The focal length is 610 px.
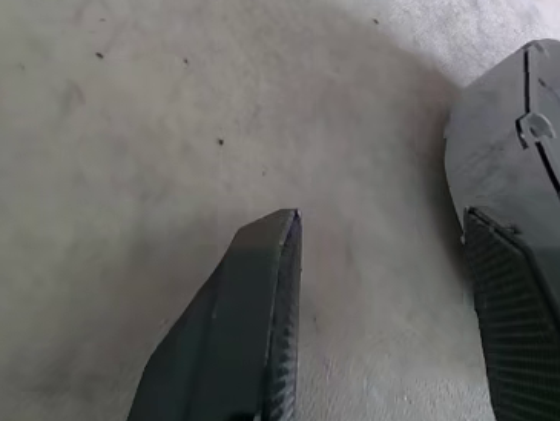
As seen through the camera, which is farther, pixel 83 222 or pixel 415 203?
pixel 415 203

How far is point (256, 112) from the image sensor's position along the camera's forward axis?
0.386ft

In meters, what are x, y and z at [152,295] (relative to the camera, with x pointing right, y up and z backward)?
(-0.018, -0.012, -0.087)

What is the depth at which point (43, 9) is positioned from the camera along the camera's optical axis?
0.098 metres

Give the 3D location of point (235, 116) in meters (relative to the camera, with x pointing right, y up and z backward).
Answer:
(-0.008, 0.018, -0.113)

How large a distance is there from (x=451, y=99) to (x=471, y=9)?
5.6 cm

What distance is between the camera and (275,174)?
113mm

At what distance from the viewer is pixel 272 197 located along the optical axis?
0.362 feet

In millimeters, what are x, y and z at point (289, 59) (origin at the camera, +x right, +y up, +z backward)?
(2, 33, -130)

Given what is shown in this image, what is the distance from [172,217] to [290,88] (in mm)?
45

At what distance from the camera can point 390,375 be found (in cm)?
10.9

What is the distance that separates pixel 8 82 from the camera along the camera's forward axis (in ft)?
0.293

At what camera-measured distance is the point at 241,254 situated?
0.319 feet

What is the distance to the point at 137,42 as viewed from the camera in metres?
0.107

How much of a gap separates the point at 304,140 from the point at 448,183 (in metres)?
0.044

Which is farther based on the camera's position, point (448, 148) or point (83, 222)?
point (448, 148)

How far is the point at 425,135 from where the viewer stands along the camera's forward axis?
15.0cm

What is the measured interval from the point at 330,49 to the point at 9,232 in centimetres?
8.6

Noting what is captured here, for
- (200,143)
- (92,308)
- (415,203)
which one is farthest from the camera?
(415,203)

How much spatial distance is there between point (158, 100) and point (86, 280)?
0.036 meters

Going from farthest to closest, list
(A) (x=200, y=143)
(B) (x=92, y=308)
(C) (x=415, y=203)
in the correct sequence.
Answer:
1. (C) (x=415, y=203)
2. (A) (x=200, y=143)
3. (B) (x=92, y=308)

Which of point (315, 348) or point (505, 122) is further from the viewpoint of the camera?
point (505, 122)
